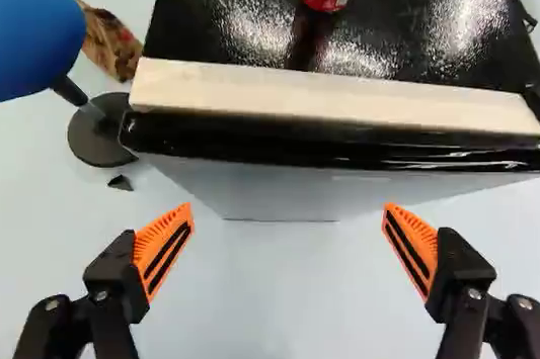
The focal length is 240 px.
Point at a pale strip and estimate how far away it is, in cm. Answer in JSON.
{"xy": [166, 84], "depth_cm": 22.2}
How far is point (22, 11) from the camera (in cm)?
44.3
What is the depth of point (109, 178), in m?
0.917
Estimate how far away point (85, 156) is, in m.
0.859
